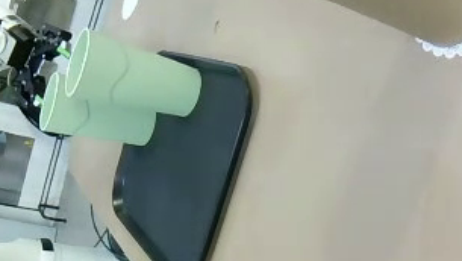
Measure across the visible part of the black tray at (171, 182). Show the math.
True size ≈ 26.4 cm
Opposite edges: (150, 255), (211, 60)
Size in the image = √((211 − 150)² + (255 − 60)²) = 204 px
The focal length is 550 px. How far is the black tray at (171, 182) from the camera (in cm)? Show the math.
Distance = focal length × true size / size in the image = 550 × 26.4 / 204 = 71.2 cm
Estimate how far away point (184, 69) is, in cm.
69.0
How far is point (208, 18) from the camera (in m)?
0.722
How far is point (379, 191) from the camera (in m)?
0.396
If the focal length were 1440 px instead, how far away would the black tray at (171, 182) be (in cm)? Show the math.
Distance = focal length × true size / size in the image = 1440 × 26.4 / 204 = 186.4 cm
